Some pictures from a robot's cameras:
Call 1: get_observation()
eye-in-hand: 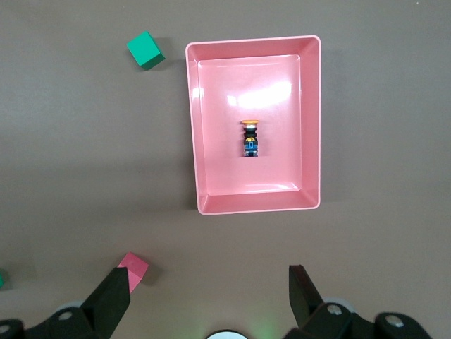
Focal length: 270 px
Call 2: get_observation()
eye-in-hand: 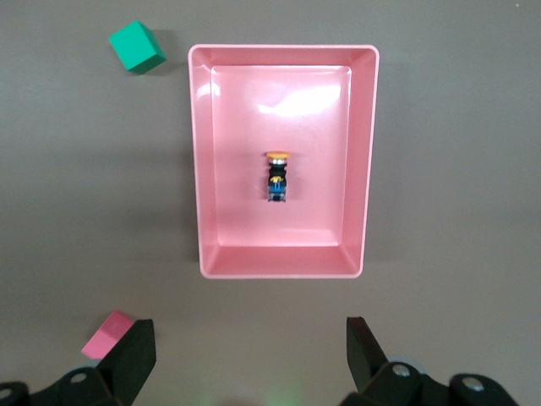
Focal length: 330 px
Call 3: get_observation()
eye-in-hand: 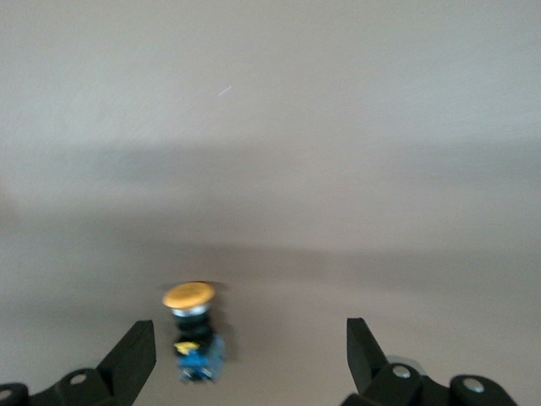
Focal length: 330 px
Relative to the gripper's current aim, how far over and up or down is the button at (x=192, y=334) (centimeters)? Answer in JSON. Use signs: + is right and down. {"right_cm": -5.3, "down_cm": 5.7}
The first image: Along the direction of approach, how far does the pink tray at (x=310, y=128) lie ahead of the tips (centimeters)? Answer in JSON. {"answer_cm": 39.5}
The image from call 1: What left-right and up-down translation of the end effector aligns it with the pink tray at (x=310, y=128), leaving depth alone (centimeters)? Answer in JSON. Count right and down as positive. {"right_cm": 18.1, "down_cm": -10.0}
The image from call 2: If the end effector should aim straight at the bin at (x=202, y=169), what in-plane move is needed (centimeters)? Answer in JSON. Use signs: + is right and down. {"right_cm": -8.7, "down_cm": -7.3}
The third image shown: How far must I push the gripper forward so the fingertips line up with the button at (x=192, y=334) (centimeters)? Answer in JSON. {"answer_cm": 9.6}
